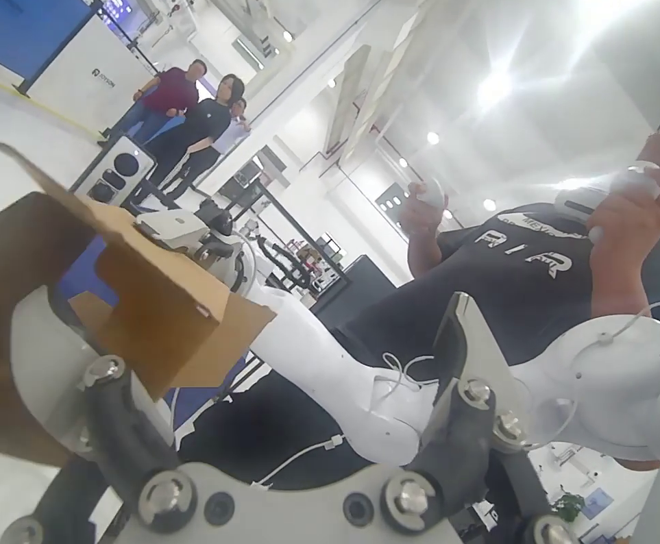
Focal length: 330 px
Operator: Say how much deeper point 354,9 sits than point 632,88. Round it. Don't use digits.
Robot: Eighty-two centimetres
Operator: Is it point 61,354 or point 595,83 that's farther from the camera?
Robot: Point 595,83
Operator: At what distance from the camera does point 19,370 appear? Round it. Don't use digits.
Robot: Seven centimetres
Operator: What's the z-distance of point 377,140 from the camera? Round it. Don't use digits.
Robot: Seven hundred sixty centimetres
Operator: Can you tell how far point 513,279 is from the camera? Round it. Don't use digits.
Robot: Sixty-one centimetres
